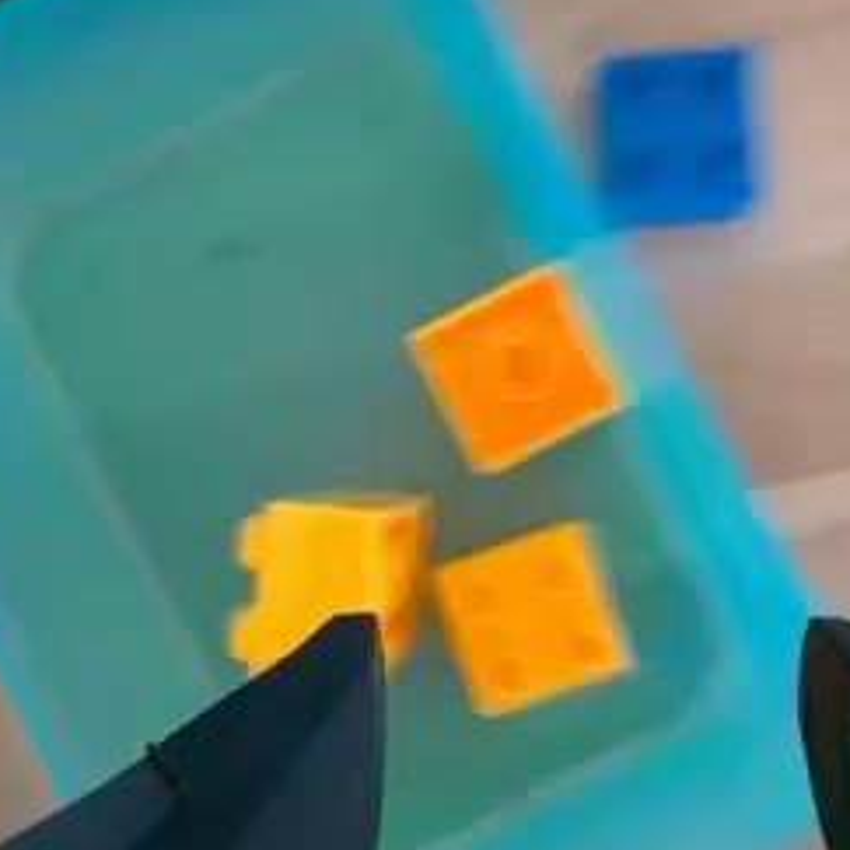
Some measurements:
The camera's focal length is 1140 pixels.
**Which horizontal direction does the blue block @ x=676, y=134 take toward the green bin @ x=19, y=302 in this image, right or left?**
Left.

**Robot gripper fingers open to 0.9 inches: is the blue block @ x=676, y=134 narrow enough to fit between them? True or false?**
False.

